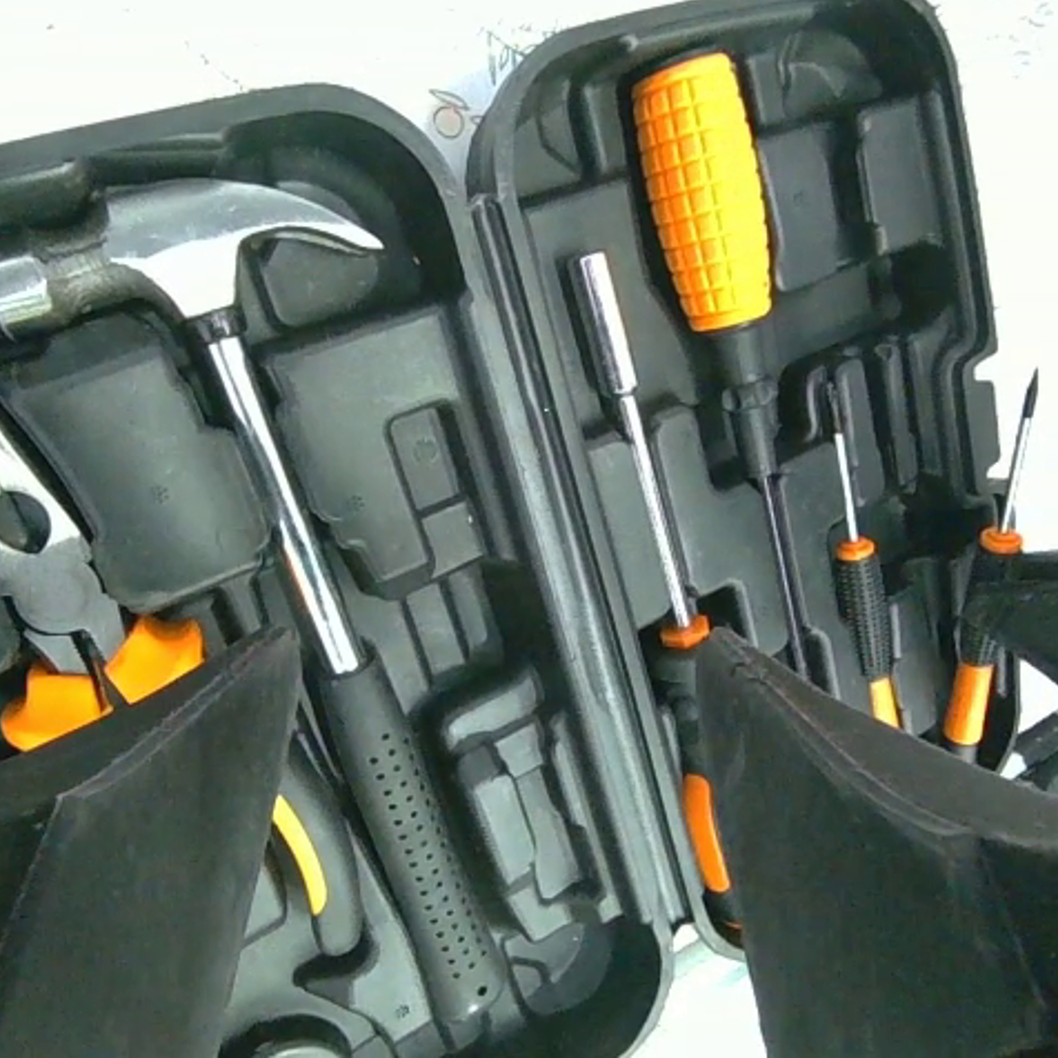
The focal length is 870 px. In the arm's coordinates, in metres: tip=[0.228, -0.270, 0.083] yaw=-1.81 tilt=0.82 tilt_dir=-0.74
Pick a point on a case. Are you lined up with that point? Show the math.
Case: at (461, 463)
Going straight down, the gripper lands at: (397, 587)
Gap right in the image ≈ 0.015 m
Gap up in the image ≈ 0.026 m
Image right, in the arm's axes = (cos(yaw), sin(yaw)) = (cos(-1.81), sin(-1.81)) = (-0.237, -0.972)
Image up, in the arm's axes = (-sin(yaw), cos(yaw)) = (0.972, -0.237)
Move = gap right * image right + gap up * image up = 0.015 * (-0.237, -0.972) + 0.026 * (0.972, -0.237) = (0.022, -0.021) m
Target = tip + move = (0.228, -0.270) + (0.022, -0.021) = (0.250, -0.291) m
Length of the move = sqrt(0.022^2 + (-0.021)^2) = 0.030 m
Lined up (within 0.02 m)? 0.030 >= 0.02, so no
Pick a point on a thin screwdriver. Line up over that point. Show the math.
Thin screwdriver: at (601, 307)
Going straight down, the gripper lands at: (397, 587)
Gap right in the image ≈ 0.052 m
Gap up in the image ≈ 0.061 m
Image right, in the arm's axes = (cos(yaw), sin(yaw)) = (cos(-1.81), sin(-1.81)) = (-0.237, -0.972)
Image up, in the arm's axes = (-sin(yaw), cos(yaw)) = (0.972, -0.237)
Move = gap right * image right + gap up * image up = 0.052 * (-0.237, -0.972) + 0.061 * (0.972, -0.237) = (0.047, -0.065) m
Target = tip + move = (0.228, -0.270) + (0.047, -0.065) = (0.275, -0.335) m
Length of the move = sqrt(0.047^2 + (-0.065)^2) = 0.080 m
Lined up before moving (within 0.02 m)? 0.080 >= 0.02, so no
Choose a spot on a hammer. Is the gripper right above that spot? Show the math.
Hammer: at (161, 245)
Going straight down, the gripper lands at: (397, 587)
Gap right in the image ≈ -0.045 m
Gap up in the image ≈ 0.069 m
Image right, in the arm's axes = (cos(yaw), sin(yaw)) = (cos(-1.81), sin(-1.81)) = (-0.237, -0.972)
Image up, in the arm's axes = (-sin(yaw), cos(yaw)) = (0.972, -0.237)
Move = gap right * image right + gap up * image up = -0.045 * (-0.237, -0.972) + 0.069 * (0.972, -0.237) = (0.078, 0.027) m
Target = tip + move = (0.228, -0.270) + (0.078, 0.027) = (0.306, -0.243) m
Length of the move = sqrt(0.078^2 + 0.027^2) = 0.083 m
Lined up (within 0.02 m)? 0.083 >= 0.02, so no
